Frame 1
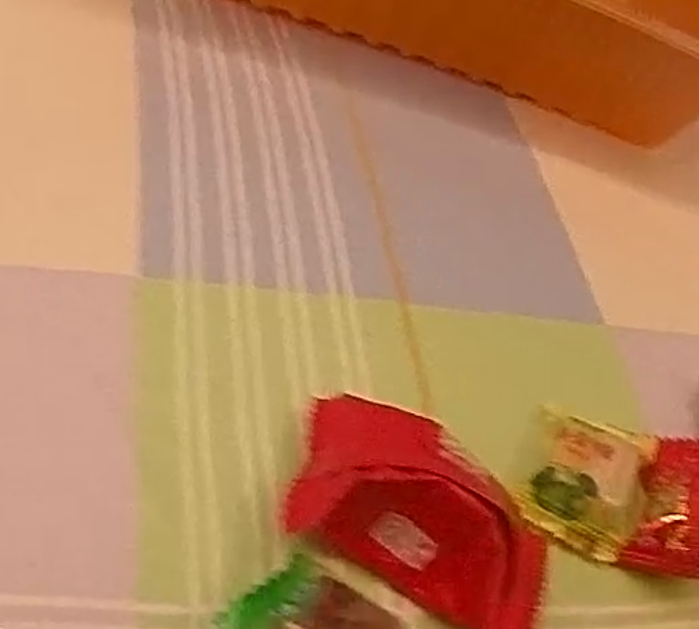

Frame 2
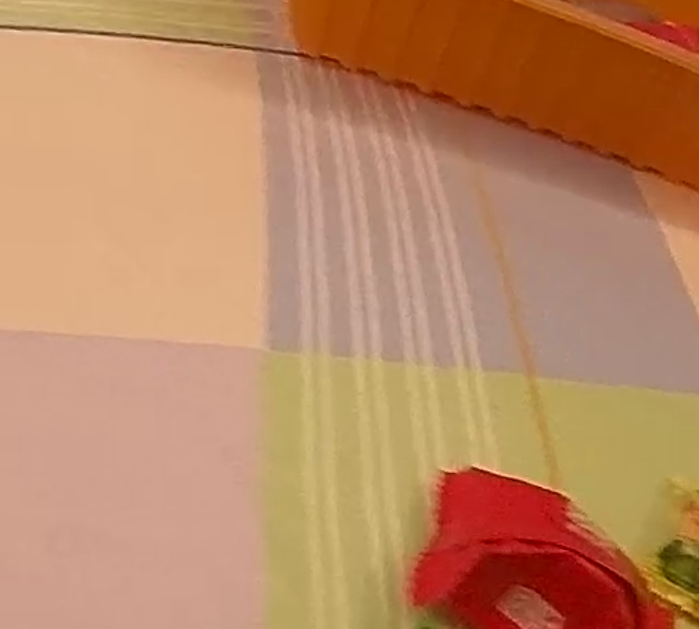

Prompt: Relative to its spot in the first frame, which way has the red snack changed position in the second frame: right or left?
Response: right

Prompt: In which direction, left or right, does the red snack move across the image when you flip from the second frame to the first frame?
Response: left

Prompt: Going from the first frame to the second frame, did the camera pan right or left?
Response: left

